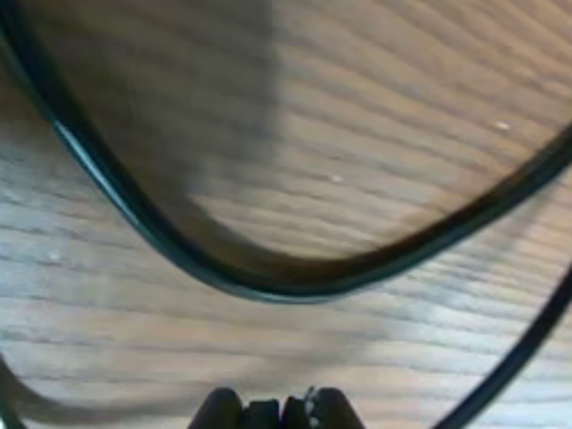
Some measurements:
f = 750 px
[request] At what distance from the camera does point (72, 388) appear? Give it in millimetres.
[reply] 120 mm, roughly.
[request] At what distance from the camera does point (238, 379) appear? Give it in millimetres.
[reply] 141 mm, roughly.
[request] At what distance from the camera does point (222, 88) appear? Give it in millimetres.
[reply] 101 mm, roughly.
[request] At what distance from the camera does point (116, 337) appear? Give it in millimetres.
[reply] 118 mm, roughly.
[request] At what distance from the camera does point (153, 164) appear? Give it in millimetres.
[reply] 102 mm, roughly.
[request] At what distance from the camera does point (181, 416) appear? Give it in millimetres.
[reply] 139 mm, roughly.
